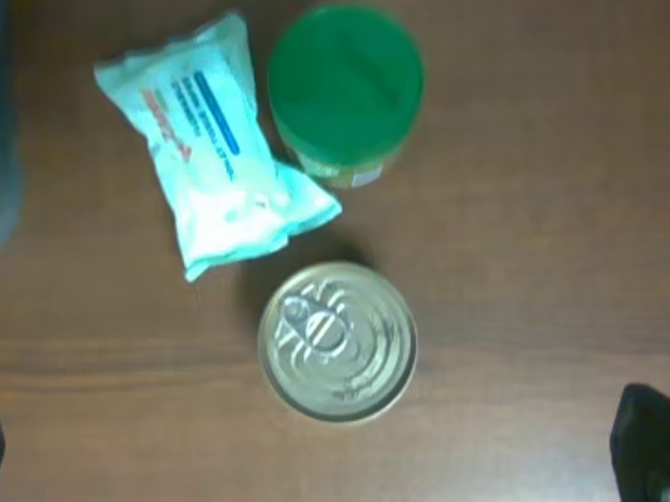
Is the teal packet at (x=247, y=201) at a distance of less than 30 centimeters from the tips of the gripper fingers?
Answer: yes
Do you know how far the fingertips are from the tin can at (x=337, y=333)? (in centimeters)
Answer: around 19.4 centimeters
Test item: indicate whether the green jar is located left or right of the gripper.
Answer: right
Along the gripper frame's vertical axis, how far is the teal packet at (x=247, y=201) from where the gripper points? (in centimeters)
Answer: 5.6 centimeters down
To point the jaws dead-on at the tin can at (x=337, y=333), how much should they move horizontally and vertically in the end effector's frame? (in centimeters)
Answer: 1.2 centimeters right and 10.7 centimeters down
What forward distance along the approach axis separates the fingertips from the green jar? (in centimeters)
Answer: around 18.5 centimeters
